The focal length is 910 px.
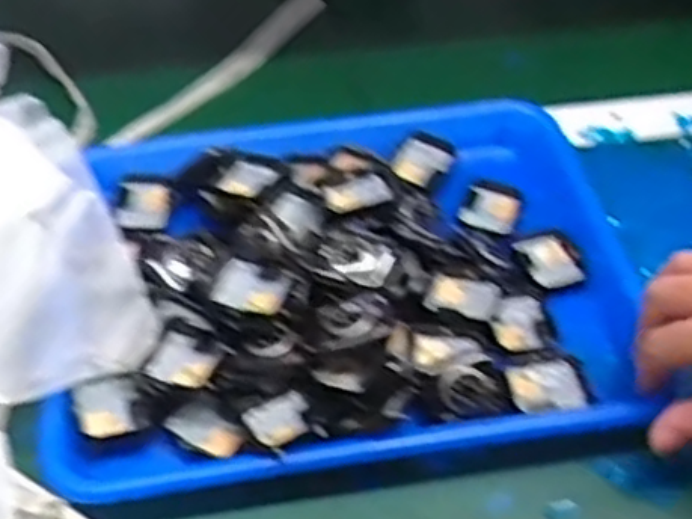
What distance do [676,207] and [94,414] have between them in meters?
0.378

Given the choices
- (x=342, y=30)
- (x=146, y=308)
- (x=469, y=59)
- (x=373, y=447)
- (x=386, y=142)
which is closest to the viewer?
(x=373, y=447)

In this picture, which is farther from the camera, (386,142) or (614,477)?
(386,142)

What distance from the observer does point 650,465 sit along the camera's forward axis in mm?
472

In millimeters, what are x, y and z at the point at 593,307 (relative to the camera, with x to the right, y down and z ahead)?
(143, 28, 535)

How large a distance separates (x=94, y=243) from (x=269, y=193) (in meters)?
0.111

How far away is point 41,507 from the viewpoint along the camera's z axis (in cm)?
39.8

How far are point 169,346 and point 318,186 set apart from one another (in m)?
0.134

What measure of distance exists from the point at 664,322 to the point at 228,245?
0.803 feet

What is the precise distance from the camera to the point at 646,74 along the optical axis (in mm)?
824

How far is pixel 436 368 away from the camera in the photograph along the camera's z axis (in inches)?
19.41

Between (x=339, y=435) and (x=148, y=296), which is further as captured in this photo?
(x=148, y=296)

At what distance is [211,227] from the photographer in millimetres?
563

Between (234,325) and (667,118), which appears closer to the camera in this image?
(234,325)

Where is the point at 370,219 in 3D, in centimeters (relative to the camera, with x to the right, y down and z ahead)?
(1.4, -2.3, 52.2)

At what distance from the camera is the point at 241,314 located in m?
0.473

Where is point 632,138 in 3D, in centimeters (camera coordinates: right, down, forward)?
(19.6, -8.3, 63.1)

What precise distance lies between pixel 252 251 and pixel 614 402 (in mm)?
215

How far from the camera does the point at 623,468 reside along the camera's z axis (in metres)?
0.473

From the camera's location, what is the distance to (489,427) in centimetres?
45.5

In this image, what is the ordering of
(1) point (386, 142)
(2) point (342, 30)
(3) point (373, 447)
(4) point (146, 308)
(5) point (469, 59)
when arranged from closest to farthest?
(3) point (373, 447), (4) point (146, 308), (1) point (386, 142), (5) point (469, 59), (2) point (342, 30)

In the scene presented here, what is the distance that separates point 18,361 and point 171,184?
16.1 cm

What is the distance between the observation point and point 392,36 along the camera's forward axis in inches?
41.41
